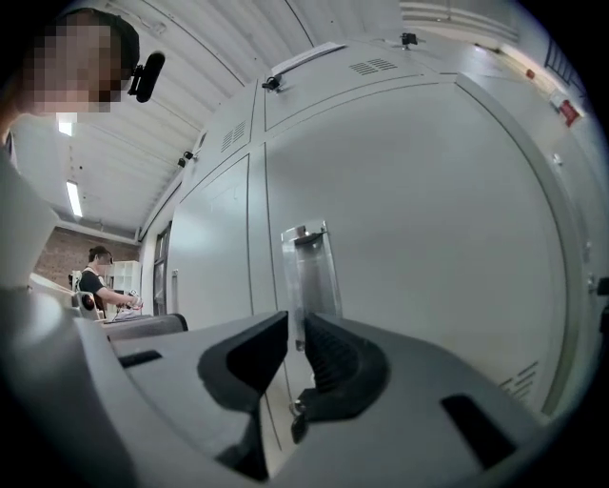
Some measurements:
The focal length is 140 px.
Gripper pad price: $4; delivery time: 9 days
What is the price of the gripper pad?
$4
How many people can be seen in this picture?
Two
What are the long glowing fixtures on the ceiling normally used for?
They are normally used to light up the room.
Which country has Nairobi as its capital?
Kenya
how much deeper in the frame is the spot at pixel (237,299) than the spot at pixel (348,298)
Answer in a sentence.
The distance from the camera to the spot at pixel (237,299) exceeds that to the spot at pixel (348,298) by 4.9 centimeters.
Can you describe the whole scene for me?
A gripper with dark jaws points toward a large pale grey cabinet-like structure with panels and vents, seen through a wide fisheye lens. A person with a blurred face and a dark cap leans in at the upper left. Farther back, someone in a dark top is busy with their hands near a brick wall.
